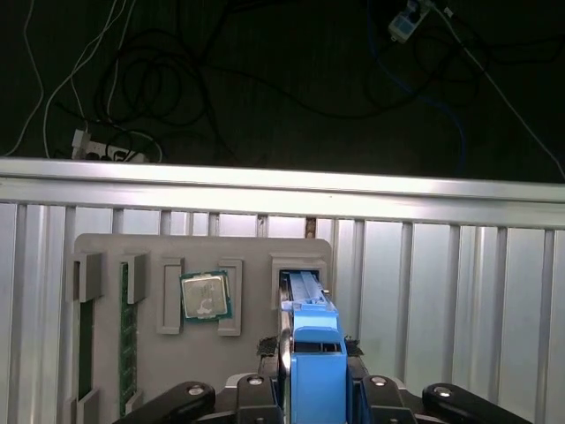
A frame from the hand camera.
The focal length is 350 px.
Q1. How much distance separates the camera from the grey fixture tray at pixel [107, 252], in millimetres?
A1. 273 millimetres

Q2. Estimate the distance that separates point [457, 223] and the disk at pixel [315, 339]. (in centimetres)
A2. 20.6 centimetres

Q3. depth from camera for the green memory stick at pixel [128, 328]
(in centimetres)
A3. 26.7 centimetres

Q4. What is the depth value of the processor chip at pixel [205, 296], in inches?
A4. 10.4 inches

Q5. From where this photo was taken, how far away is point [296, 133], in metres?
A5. 1.080 metres

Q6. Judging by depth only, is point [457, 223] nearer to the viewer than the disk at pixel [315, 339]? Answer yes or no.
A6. no

